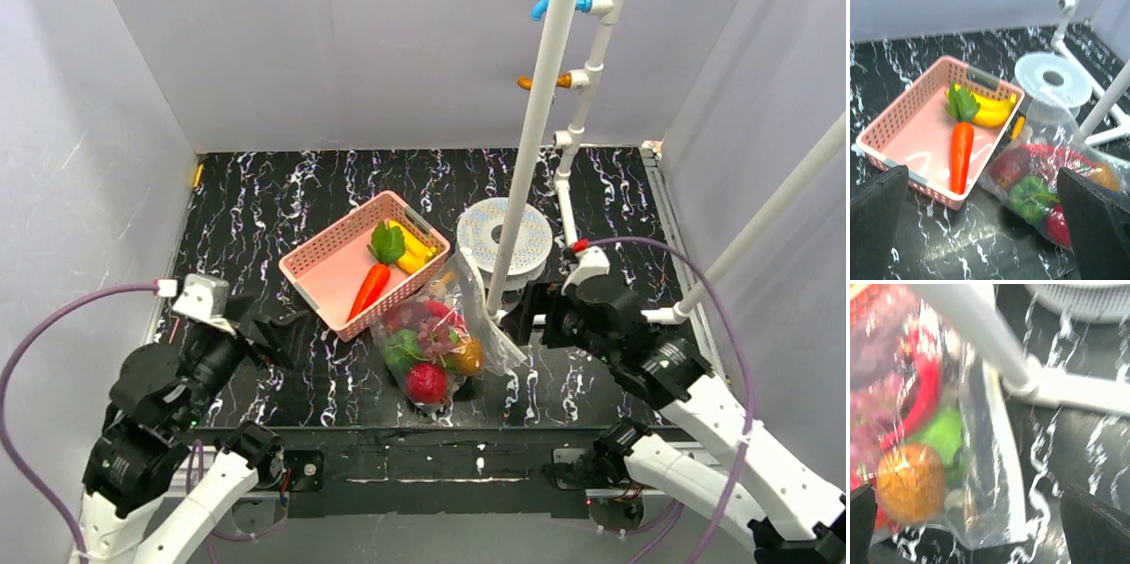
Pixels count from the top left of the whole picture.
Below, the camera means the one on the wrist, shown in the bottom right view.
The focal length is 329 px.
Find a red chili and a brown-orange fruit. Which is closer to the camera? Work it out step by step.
Red chili: pixel (924, 388), depth ≈ 28.1 cm
Brown-orange fruit: pixel (911, 483), depth ≈ 24.4 cm
Depths: 24.4 < 28.1
Closer: brown-orange fruit
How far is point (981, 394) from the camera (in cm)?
26.5
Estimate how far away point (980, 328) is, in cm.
17.3
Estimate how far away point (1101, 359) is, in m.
0.302
